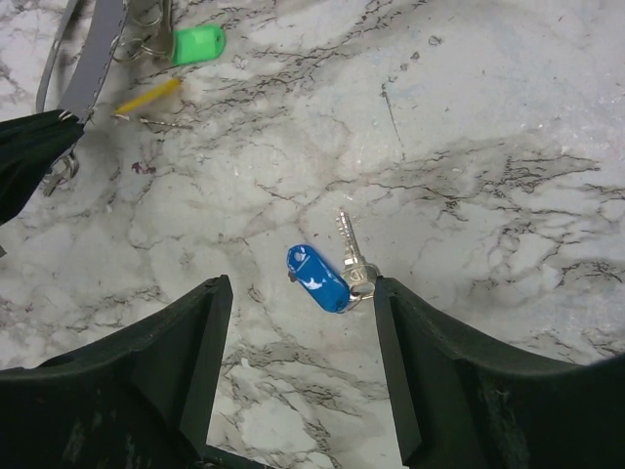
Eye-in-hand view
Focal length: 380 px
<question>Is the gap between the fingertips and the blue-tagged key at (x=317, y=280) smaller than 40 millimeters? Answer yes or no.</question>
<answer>no</answer>
